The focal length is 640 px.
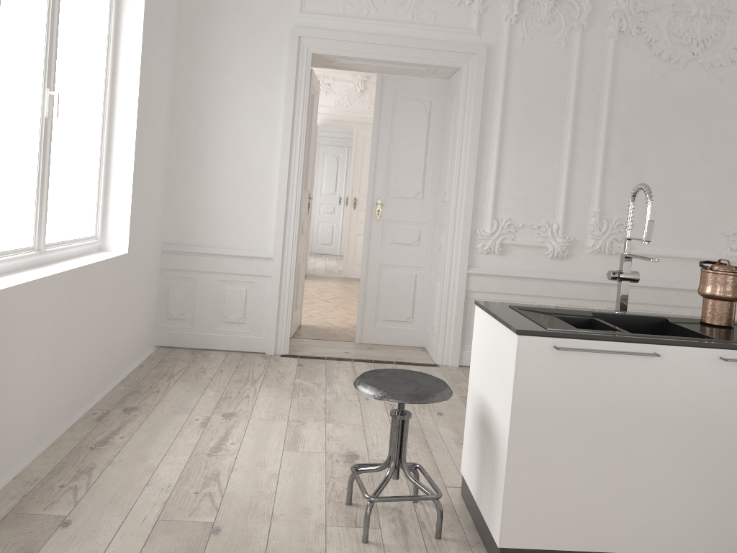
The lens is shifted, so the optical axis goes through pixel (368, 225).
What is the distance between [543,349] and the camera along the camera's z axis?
224 centimetres

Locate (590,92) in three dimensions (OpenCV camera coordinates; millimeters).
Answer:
(1812, -1085, 5192)

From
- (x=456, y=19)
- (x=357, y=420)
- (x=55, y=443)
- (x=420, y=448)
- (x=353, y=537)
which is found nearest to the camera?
(x=353, y=537)

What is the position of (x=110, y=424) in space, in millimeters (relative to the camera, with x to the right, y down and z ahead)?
(-1366, 1052, 3367)

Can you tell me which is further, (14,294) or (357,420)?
(357,420)

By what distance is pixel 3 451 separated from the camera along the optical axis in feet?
8.68

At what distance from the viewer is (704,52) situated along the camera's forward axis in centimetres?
523

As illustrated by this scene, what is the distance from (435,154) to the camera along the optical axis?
18.7 ft

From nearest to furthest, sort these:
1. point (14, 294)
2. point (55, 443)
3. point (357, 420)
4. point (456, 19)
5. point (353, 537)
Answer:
1. point (353, 537)
2. point (14, 294)
3. point (55, 443)
4. point (357, 420)
5. point (456, 19)

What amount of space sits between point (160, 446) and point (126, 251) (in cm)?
145

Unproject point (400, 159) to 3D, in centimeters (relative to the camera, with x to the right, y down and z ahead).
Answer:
(29, -59, 567)

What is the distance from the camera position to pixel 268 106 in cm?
502

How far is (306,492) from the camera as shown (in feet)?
9.11

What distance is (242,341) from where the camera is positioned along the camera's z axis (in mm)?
5073

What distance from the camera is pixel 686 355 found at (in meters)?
2.28

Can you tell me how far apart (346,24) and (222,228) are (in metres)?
1.89

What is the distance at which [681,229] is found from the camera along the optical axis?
530 cm

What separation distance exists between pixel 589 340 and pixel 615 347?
10 centimetres

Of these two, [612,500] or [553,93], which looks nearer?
[612,500]

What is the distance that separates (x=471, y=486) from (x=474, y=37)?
11.8 feet

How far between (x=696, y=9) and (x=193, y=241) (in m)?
4.47

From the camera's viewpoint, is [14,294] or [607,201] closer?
[14,294]

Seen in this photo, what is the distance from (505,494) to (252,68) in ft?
12.4
